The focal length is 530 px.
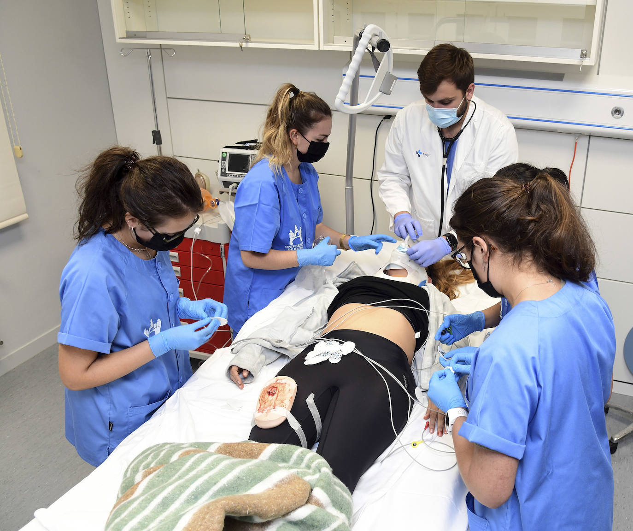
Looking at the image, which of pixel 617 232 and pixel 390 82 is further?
pixel 617 232

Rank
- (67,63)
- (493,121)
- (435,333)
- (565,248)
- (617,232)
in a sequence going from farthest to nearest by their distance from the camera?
(67,63), (617,232), (493,121), (435,333), (565,248)

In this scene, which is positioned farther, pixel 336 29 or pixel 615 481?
pixel 336 29

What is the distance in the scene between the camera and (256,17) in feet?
9.61

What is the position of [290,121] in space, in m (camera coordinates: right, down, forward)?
(-0.10, -0.55, 2.01)

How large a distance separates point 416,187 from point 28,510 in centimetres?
212

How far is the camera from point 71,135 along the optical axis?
10.6 ft

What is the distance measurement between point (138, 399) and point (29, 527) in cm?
42

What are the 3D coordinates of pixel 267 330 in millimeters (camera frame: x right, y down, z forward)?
(-169, 223, 1810)

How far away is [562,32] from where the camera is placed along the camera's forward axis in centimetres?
236

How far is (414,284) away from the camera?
2049 mm

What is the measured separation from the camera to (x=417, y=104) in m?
2.35

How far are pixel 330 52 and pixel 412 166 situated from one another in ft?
3.01

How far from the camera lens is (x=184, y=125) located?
3.35 m

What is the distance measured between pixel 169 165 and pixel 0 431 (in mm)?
1944

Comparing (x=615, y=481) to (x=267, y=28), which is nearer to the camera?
(x=615, y=481)

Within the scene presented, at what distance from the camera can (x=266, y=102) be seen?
308 cm

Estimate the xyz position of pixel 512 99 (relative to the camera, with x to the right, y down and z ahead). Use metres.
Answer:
(0.94, -0.79, 2.52)

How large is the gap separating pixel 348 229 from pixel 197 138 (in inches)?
54.4

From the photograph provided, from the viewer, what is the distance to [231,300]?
225cm

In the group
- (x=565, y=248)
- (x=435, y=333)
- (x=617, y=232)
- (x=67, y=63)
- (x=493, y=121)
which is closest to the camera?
(x=565, y=248)

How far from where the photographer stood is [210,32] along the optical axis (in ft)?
9.80

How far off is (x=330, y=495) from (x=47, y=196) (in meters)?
2.76
